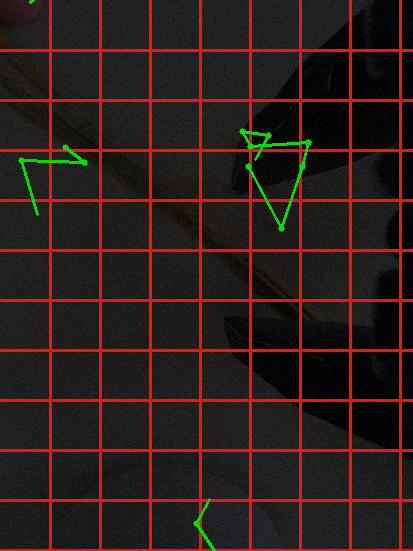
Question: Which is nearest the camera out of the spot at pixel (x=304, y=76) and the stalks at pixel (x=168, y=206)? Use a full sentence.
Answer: Of the spot at pixel (x=304, y=76) and the stalks at pixel (x=168, y=206), the lower depth value goes to the spot at pixel (x=304, y=76).

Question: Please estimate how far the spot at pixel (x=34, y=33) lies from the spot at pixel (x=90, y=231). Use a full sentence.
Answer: A straight line from the spot at pixel (x=34, y=33) to the spot at pixel (x=90, y=231) would be 66 millimetres long.

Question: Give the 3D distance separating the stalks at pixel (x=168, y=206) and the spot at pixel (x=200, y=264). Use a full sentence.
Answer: The spot at pixel (x=200, y=264) lies at a distance from the stalks at pixel (x=168, y=206) of about 21 millimetres.

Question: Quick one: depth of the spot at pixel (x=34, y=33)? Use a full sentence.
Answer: Along the camera's viewing axis, the spot at pixel (x=34, y=33) is 108 millimetres out.

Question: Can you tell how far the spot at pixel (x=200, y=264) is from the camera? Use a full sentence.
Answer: From where the picture was taken, the spot at pixel (x=200, y=264) is about 109 millimetres away.

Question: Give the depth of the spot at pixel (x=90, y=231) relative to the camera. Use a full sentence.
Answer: The scene depth at the spot at pixel (x=90, y=231) is 112 millimetres.

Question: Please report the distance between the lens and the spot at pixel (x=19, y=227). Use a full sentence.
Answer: Looking through the camera, the spot at pixel (x=19, y=227) is about 114 millimetres away.

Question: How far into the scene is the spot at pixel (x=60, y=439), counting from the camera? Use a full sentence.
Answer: The range from the camera to the spot at pixel (x=60, y=439) is 119 millimetres.

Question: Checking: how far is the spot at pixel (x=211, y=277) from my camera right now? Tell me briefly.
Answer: The spot at pixel (x=211, y=277) sits 109 millimetres from the camera.

